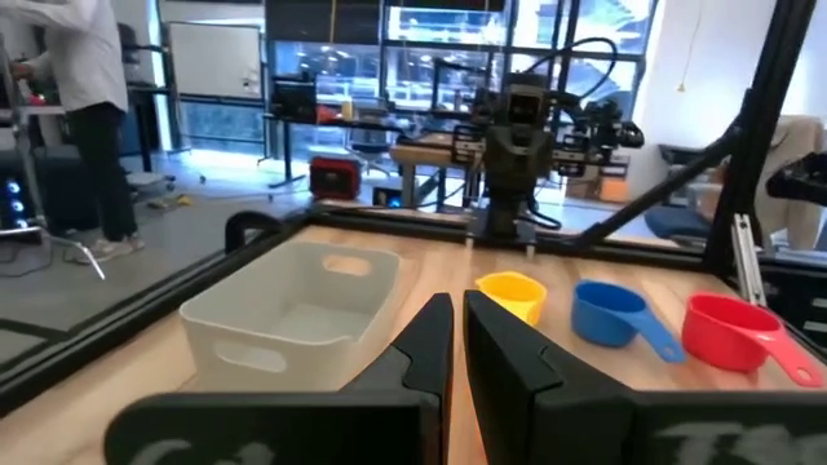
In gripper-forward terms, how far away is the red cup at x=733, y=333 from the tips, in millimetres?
260mm.

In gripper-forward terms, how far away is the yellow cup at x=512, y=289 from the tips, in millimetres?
365mm.

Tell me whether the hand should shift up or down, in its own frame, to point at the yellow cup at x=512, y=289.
Down.

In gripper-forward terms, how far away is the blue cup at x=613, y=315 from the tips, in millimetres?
287mm.

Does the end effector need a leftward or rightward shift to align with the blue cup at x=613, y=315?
Right.

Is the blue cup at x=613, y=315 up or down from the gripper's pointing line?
Down.

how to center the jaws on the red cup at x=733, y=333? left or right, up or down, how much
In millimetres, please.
Right by 304mm, down by 176mm.

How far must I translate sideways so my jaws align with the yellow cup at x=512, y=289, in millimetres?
Right by 105mm.

